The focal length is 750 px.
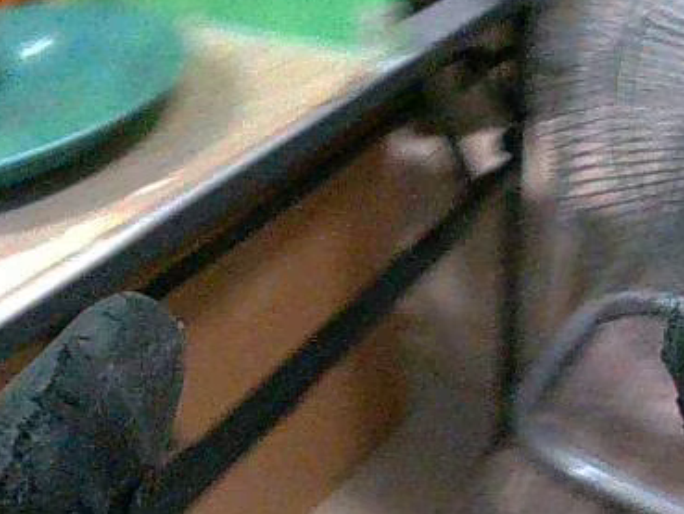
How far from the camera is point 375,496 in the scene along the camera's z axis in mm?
918

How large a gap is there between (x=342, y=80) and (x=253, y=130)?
0.06m

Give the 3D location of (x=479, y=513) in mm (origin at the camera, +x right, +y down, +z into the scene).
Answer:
(93, 172, 498)

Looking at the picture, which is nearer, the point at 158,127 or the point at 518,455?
the point at 158,127

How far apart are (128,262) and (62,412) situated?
0.24m

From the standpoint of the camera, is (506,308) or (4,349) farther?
(506,308)

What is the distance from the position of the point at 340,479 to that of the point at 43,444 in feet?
2.88

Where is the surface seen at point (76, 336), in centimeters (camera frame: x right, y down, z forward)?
(-2.8, 0.9, 8.2)

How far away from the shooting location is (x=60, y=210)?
31.2 centimetres

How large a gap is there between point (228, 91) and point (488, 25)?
169mm

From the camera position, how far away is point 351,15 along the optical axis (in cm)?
40.3

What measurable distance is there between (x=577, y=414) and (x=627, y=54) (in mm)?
239

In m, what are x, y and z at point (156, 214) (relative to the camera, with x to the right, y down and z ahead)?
(-0.074, -0.017, 0.308)

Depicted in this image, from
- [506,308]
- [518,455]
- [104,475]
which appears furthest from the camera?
[506,308]

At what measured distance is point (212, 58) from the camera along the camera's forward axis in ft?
1.41

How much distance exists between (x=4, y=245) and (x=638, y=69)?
0.32m

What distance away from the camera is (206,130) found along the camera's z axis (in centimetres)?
35.7

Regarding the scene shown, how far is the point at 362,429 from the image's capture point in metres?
0.91

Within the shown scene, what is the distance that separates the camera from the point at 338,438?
87.8 cm

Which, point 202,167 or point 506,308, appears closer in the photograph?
point 202,167

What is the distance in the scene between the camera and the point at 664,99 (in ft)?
1.27

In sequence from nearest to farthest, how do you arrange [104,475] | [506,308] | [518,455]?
[104,475]
[518,455]
[506,308]

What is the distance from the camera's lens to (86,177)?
0.33 m
